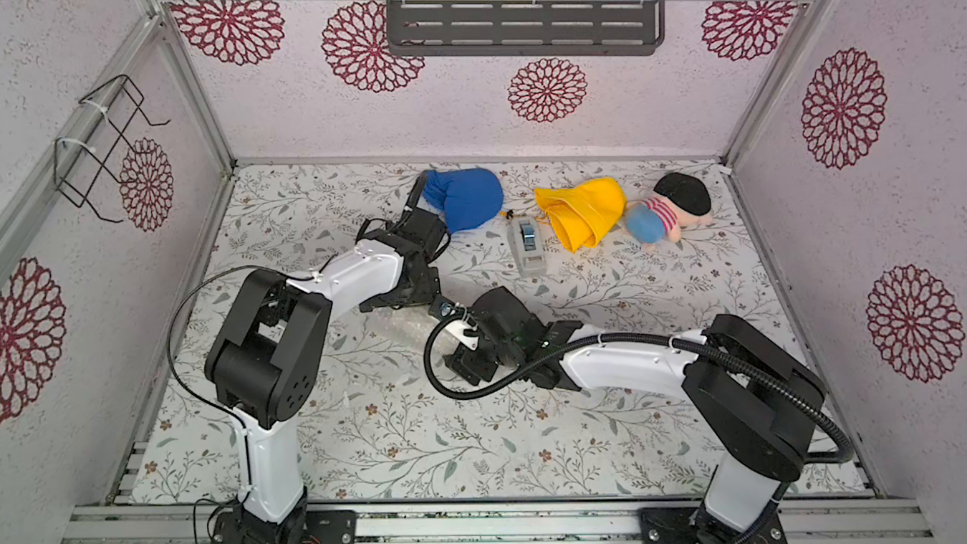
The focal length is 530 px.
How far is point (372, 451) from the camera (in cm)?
83.7
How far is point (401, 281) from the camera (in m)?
0.72
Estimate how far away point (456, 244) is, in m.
1.09
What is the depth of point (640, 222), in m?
1.06
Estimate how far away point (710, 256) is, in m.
1.07
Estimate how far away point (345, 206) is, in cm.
115.6
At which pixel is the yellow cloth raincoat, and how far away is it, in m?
(581, 213), 1.045 m
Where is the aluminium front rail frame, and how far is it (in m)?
(399, 539), 0.772 m
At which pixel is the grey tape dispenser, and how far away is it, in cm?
(528, 231), 104.0 cm
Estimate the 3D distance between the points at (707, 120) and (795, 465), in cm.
89.8
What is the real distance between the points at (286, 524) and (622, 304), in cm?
66.2
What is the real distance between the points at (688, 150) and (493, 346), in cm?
79.3
